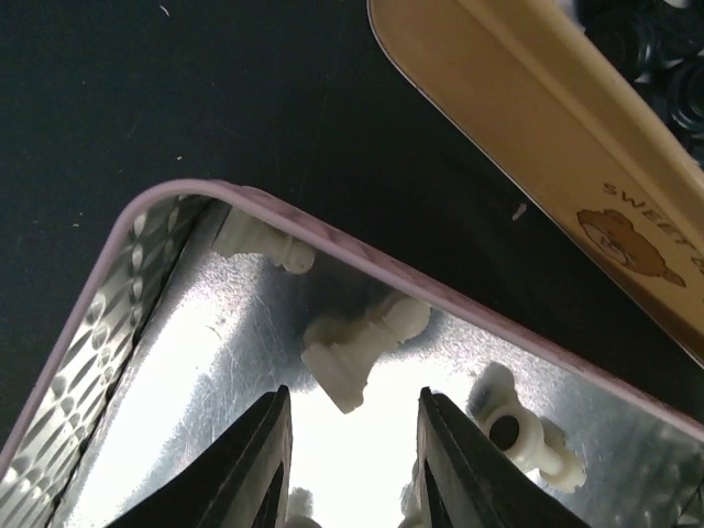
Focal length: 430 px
(1) dist the spot at (429, 312) to the pink tin near (99, 330)? Round it. Tell me briefly.
Solution: Around 8 cm, point to point.
(2) For this image, determine the depth of the pink tin near (99, 330). Round it. Tell me briefly.
Solution: Around 8 cm.
(3) Less than 30 cm between the lens and the spot at (674, 332)?
Solution: Yep.
(4) From the camera's point of view, is the spot at (634, 241) or the spot at (442, 300) farther away? Tell me briefly.
Solution: The spot at (634, 241), by depth.
(5) Say which is nearer to the lens: the spot at (496, 135) or the spot at (52, 404). Answer in a sentence.
Solution: The closer one is the spot at (52, 404).
